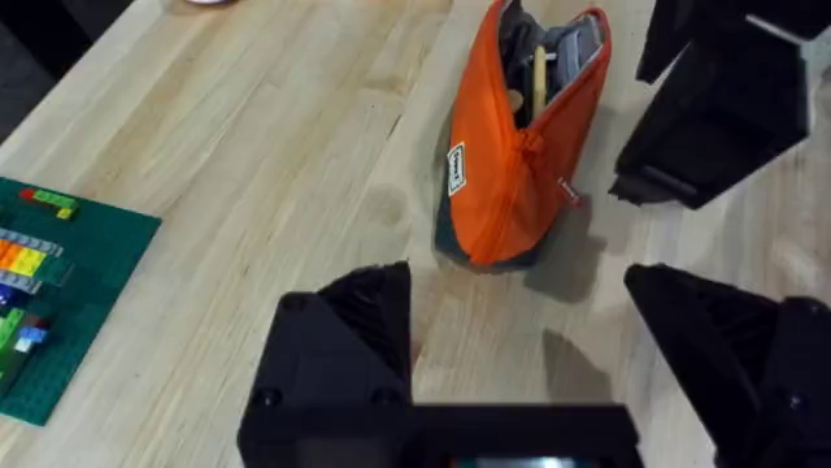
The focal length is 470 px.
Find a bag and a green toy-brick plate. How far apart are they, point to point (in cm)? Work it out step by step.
Bag: pixel (514, 154), depth ~ 29.2 cm
Green toy-brick plate: pixel (105, 235), depth ~ 37.1 cm
Difference in the image plane ~ 30.7 cm
Depth difference = 37.1 - 29.2 = 7.9 cm
Distance = sqrt(difference in the image plane**2 + depth difference**2) = sqrt(30.7**2 + 7.9**2) = 31.7 cm
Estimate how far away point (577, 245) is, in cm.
36.9
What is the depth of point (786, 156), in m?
0.40
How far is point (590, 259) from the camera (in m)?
0.36
